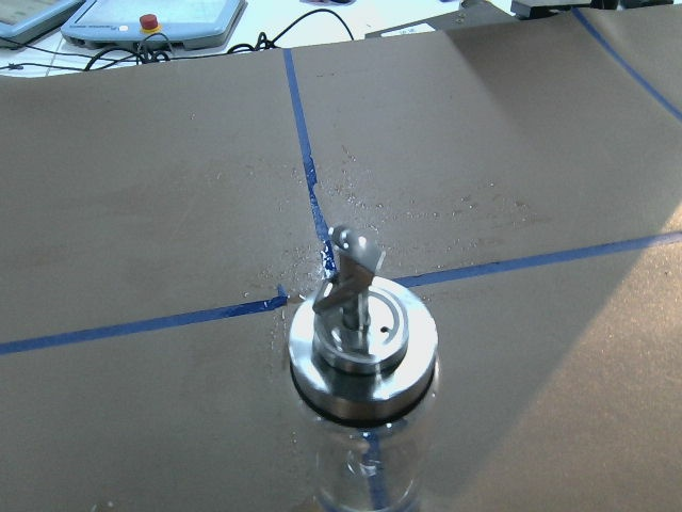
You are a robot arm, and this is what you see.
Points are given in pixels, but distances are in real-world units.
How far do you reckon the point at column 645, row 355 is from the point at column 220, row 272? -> 32.1 centimetres
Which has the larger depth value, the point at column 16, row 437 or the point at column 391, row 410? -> The point at column 16, row 437
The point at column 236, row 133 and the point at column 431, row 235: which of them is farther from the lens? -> The point at column 236, row 133
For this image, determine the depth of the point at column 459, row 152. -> 49.5 centimetres
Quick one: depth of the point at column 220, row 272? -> 40.0 centimetres
